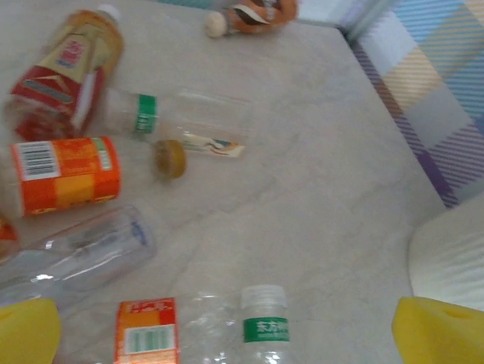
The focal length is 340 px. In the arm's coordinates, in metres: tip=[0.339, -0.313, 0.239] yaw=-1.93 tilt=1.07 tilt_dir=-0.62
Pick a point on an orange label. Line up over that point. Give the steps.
Orange label: at (147, 338)
Spot straight below the gripper: (124, 363)
Error right in the image ≈ 0.012 m
Error up in the image ≈ 0.015 m
Image right, in the arm's axes = (cos(yaw), sin(yaw)) = (cos(-1.93), sin(-1.93)) = (-0.352, -0.936)
Image up, in the arm's axes = (-sin(yaw), cos(yaw)) = (0.936, -0.352)
Move = error right × image right + error up × image up = 0.012 × (-0.352, -0.936) + 0.015 × (0.936, -0.352) = (0.010, -0.017) m
Goal = tip + move = (0.339, -0.313) + (0.010, -0.017) = (0.349, -0.330) m
Distance to move = √(0.010² + (-0.017)²) = 0.01972 m
Lined up before the move (within 0.02 m)? 0.01972 < 0.02, so yes
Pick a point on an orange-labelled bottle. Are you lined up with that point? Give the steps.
Orange-labelled bottle: at (66, 173)
Spot straight below the gripper: (124, 363)
Error right in the image ≈ -0.063 m
Error up in the image ≈ 0.129 m
Image right, in the arm's axes = (cos(yaw), sin(yaw)) = (cos(-1.93), sin(-1.93)) = (-0.352, -0.936)
Image up, in the arm's axes = (-sin(yaw), cos(yaw)) = (0.936, -0.352)
Move = error right × image right + error up × image up = -0.063 × (-0.352, -0.936) + 0.129 × (0.936, -0.352) = (0.143, 0.014) m
Goal = tip + move = (0.339, -0.313) + (0.143, 0.014) = (0.482, -0.299) m
Distance to move = √(0.143² + 0.014²) = 0.144 m
Lined up (within 0.02 m)? 0.144 ≥ 0.02, so no
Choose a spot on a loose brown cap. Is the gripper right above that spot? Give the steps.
Loose brown cap: at (170, 157)
Spot straight below the gripper: (124, 363)
Error right in the image ≈ 0.021 m
Error up in the image ≈ 0.179 m
Image right, in the arm's axes = (cos(yaw), sin(yaw)) = (cos(-1.93), sin(-1.93)) = (-0.352, -0.936)
Image up, in the arm's axes = (-sin(yaw), cos(yaw)) = (0.936, -0.352)
Move = error right × image right + error up × image up = 0.021 × (-0.352, -0.936) + 0.179 × (0.936, -0.352) = (0.160, -0.083) m
Goal = tip + move = (0.339, -0.313) + (0.160, -0.083) = (0.499, -0.396) m
Distance to move = √(0.160² + (-0.083)²) = 0.180 m
Lined up (within 0.02 m)? 0.180 ≥ 0.02, so no
